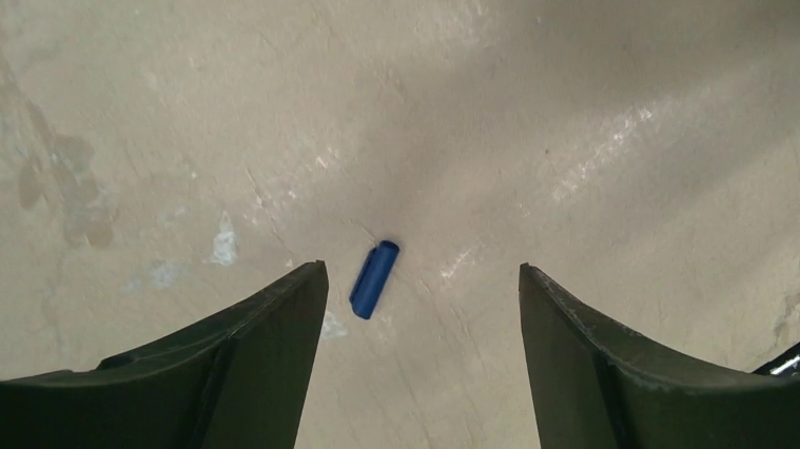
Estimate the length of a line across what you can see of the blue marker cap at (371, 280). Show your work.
True size ~ 4.2 cm
Opposite edges: (356, 314), (389, 241)
Apparent size = sqrt((389 - 356)**2 + (314 - 241)**2) = 80 px
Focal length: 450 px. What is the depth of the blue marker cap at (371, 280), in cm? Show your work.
Distance from the camera = focal length * true size / apparent size = 450 * 4.2 / 80 = 23.6 cm
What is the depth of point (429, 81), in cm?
21.7
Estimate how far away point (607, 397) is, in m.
0.069
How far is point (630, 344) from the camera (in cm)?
8.4
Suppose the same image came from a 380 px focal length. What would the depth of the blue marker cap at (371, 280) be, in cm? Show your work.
Distance from the camera = focal length * true size / apparent size = 380 * 4.2 / 80 = 19.9 cm
